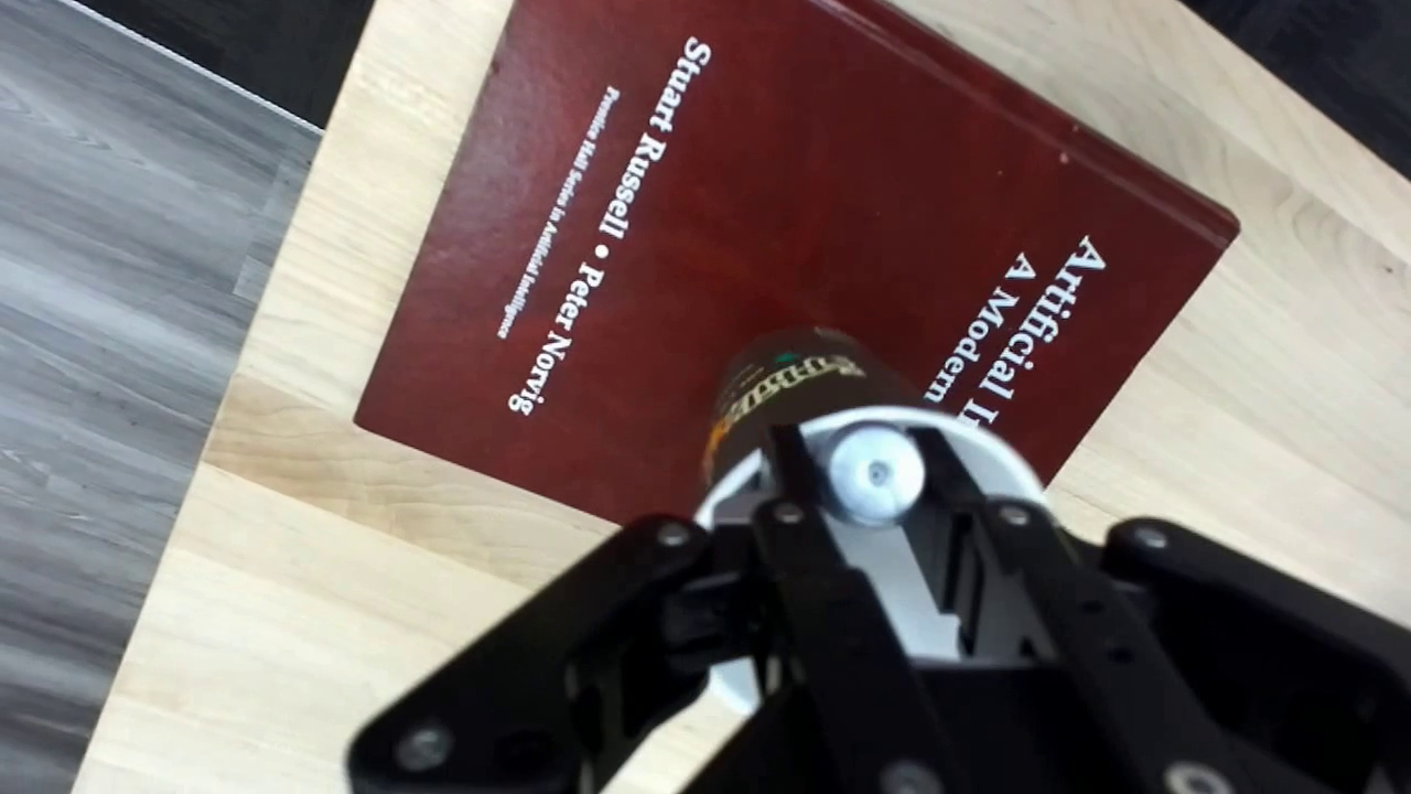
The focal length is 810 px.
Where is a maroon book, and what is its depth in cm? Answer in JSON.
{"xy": [752, 169], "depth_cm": 25.2}
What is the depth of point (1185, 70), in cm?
28.7
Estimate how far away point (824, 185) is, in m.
0.26
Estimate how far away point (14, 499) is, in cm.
123.3
